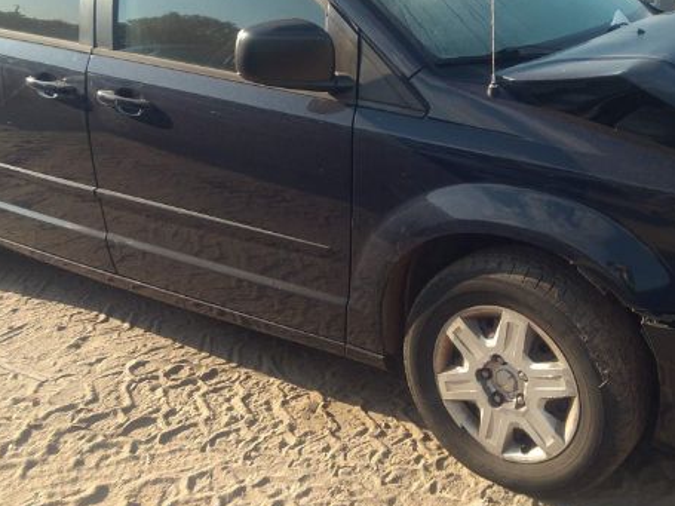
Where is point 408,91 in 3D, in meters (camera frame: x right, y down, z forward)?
(0.22, -0.49, 2.71)

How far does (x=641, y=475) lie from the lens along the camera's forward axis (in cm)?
291

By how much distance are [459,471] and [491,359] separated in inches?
18.7

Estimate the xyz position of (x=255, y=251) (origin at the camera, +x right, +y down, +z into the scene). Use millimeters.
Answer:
(-281, -8, 3175)

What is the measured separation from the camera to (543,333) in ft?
8.46

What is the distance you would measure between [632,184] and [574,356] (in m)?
0.51

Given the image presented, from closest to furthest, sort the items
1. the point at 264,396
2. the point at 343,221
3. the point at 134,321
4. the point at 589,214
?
the point at 589,214 < the point at 343,221 < the point at 264,396 < the point at 134,321

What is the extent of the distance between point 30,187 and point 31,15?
703mm

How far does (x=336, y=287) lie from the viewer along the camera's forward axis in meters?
3.02

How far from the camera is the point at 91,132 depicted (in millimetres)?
3452

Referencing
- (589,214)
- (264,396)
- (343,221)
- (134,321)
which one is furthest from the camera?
(134,321)

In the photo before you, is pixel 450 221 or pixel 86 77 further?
pixel 86 77

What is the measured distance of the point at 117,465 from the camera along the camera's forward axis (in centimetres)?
308

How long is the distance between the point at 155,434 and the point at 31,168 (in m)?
1.27

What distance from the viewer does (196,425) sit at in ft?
10.8

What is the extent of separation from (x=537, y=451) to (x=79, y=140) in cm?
204

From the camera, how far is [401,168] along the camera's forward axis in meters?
2.72

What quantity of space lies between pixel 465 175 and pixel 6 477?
5.80 ft

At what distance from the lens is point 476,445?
2.86 meters

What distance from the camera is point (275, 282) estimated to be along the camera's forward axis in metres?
3.18

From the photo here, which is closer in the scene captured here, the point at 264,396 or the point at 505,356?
the point at 505,356

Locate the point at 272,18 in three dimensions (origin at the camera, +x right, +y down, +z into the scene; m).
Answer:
(-0.21, -0.77, 2.94)
